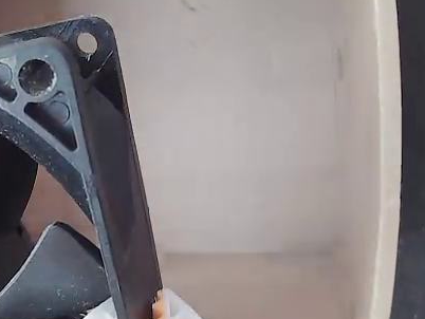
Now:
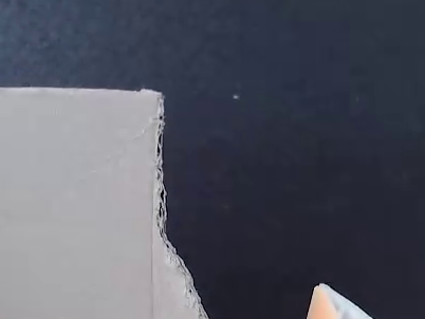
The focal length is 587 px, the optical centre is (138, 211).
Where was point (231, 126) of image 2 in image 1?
out of view
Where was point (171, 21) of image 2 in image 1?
out of view
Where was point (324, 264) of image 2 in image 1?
out of view
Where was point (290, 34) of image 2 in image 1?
out of view
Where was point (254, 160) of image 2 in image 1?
out of view
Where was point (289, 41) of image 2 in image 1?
out of view
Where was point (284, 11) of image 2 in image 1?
out of view
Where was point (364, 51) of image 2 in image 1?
out of view
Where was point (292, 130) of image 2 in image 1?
out of view
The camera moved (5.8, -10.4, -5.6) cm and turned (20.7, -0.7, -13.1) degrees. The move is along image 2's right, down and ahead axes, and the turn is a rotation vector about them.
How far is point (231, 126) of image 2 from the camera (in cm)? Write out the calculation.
Same point in image 1: out of view, so can't triangulate
Depth ≈ 27.9 cm
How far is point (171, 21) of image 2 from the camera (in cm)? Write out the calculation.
Same point in image 1: out of view, so can't triangulate
Depth ≈ 29.4 cm
